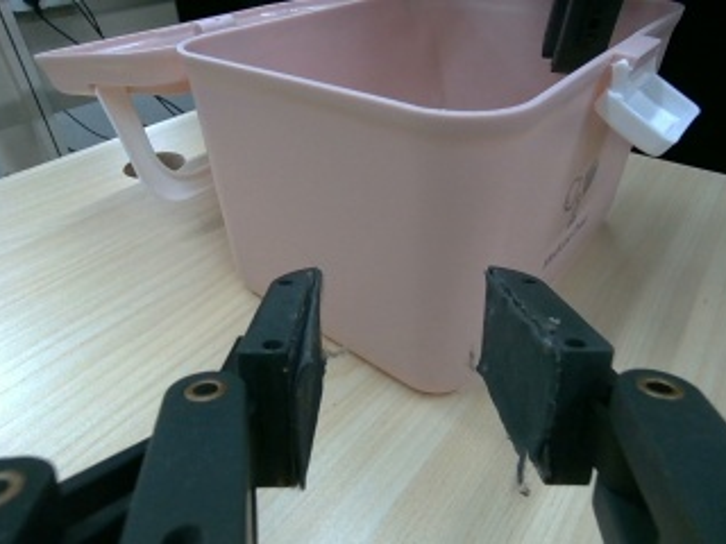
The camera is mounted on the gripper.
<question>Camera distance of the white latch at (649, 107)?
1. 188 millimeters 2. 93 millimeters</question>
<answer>1</answer>
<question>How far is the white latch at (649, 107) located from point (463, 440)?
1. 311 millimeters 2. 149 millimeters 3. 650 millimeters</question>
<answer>2</answer>
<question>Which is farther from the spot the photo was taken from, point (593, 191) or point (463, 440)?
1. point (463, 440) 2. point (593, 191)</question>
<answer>2</answer>
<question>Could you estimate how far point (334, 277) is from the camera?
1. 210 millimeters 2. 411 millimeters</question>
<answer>1</answer>
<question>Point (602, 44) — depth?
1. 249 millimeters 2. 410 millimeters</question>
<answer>1</answer>
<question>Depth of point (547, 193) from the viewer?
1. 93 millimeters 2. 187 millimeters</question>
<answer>2</answer>
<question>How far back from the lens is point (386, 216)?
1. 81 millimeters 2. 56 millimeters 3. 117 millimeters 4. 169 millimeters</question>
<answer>4</answer>
